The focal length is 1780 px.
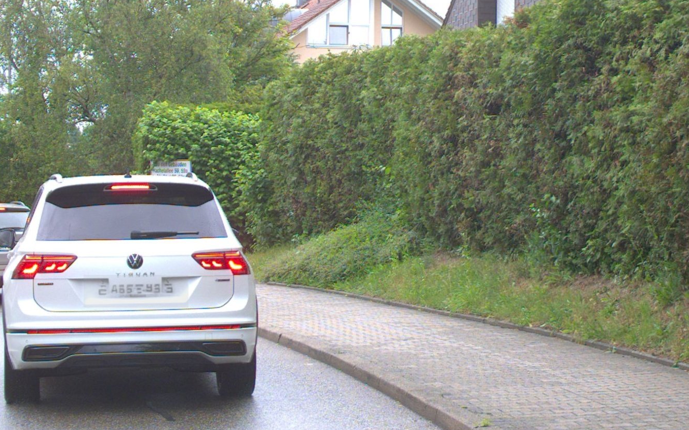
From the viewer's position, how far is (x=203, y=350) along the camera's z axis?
39.0 ft

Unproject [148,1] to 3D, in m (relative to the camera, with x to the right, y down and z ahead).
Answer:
(-5.03, -5.44, 45.54)

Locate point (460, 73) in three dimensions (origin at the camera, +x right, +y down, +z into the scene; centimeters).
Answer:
(144, -174, 2203)

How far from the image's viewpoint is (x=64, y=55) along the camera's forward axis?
43.1m

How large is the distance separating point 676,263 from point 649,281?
957 mm

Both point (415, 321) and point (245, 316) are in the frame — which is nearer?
point (245, 316)

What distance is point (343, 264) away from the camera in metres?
25.0

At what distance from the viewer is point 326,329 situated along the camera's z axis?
720 inches

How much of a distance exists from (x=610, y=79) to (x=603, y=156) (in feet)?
2.46

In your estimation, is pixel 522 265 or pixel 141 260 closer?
pixel 141 260

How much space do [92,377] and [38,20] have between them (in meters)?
32.5

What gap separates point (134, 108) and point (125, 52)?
1.88 meters

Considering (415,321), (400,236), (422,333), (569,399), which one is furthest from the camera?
(400,236)

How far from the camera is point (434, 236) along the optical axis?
80.7 feet

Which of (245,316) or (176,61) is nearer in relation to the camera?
(245,316)

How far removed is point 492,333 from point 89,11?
2976 cm

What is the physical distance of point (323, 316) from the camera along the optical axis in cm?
1991

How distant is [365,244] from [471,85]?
4.21 m

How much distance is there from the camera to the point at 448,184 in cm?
2257

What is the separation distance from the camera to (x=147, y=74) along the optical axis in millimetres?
44229

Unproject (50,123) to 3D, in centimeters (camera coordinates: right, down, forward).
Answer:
(-747, -232, 4517)

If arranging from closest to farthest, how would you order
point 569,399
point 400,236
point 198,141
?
point 569,399 < point 400,236 < point 198,141

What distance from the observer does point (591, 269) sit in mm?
18163
